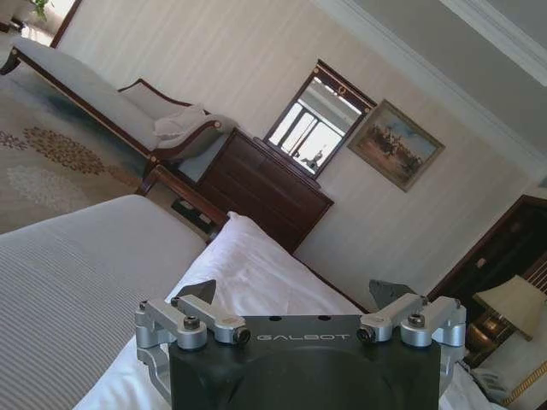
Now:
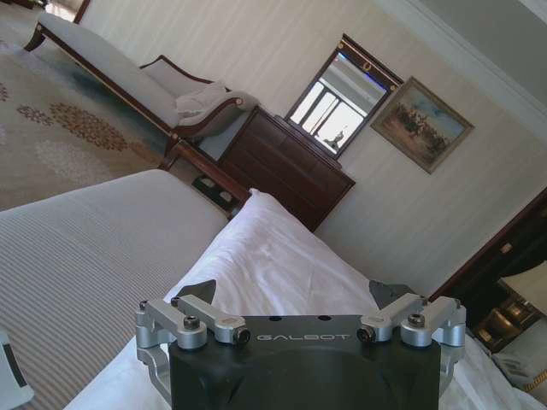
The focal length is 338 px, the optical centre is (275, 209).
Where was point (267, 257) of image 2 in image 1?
[244, 282]
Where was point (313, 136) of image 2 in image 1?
[291, 156]
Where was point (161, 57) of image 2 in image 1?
[139, 81]
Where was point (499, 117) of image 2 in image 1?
[468, 137]
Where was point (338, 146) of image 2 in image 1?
[317, 165]
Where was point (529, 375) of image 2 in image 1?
[507, 389]
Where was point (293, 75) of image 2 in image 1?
[271, 98]
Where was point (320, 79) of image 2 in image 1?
[299, 101]
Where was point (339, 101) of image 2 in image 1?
[318, 121]
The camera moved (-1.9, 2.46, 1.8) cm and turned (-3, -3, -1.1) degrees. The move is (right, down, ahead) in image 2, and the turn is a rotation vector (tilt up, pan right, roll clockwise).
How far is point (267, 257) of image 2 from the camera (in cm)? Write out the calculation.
In image 1: (244, 282)
Lens distortion: small
Without the rotation = (244, 282) rotated by (3, 3, 1.1) degrees = (261, 263)
Disparity in x = 261 - 267 = -6 px, too small to triangulate
Depth ≈ 116.5 cm
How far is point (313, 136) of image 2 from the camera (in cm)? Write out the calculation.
In image 1: (291, 156)
Lens distortion: small
Without the rotation = (291, 156) rotated by (3, 3, 1.1) degrees = (310, 138)
Disparity in x = 310 - 313 = -3 px, too small to triangulate
Depth ≈ 352.8 cm
